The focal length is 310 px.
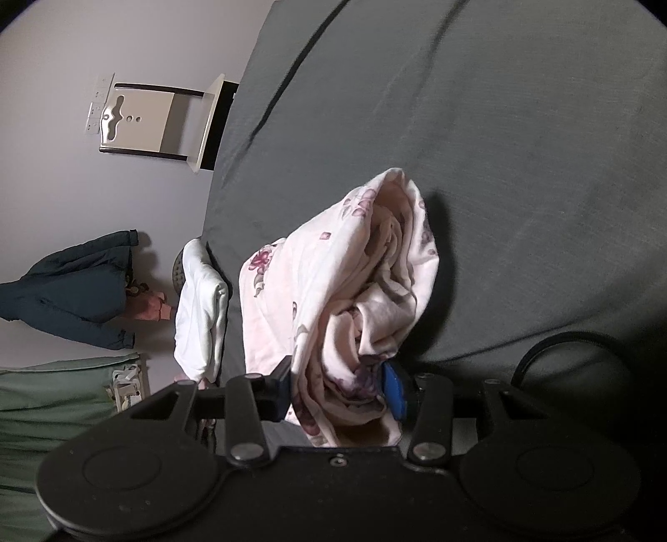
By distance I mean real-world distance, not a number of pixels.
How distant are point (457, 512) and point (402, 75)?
243mm

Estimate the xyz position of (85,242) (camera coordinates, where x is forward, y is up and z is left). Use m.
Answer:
(1.127, 0.224, 1.230)

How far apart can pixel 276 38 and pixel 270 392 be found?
1.708 feet

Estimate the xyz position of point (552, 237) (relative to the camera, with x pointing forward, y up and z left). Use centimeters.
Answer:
(11.7, 2.4, -10.0)

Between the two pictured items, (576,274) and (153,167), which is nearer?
(576,274)

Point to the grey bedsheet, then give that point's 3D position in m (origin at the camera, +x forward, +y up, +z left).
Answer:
[520, 146], at (0.126, 0.073, -0.094)

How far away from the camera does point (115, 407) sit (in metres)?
1.24

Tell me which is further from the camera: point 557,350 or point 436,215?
point 436,215

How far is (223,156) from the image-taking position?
51.1 cm

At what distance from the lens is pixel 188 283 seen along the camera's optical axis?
20.35 inches

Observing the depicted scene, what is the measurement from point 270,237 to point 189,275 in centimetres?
26.0

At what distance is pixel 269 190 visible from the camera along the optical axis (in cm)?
34.4

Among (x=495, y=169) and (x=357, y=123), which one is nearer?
(x=495, y=169)

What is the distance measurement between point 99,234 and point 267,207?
4.801 ft

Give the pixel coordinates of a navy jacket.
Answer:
(70, 292)

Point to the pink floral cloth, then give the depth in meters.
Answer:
(345, 300), 0.120 meters

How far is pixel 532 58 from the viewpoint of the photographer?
0.353 ft

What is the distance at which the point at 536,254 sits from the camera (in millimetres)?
123

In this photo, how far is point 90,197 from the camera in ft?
3.70

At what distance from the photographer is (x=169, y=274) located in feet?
5.18
